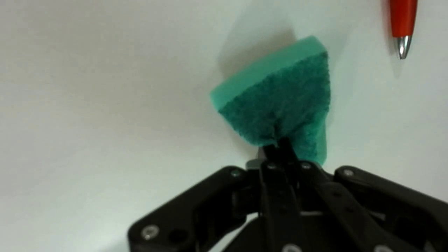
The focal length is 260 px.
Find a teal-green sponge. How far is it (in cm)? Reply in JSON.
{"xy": [291, 95], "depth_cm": 14.1}
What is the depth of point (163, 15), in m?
0.133
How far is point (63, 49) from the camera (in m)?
0.132
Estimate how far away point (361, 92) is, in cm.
17.5
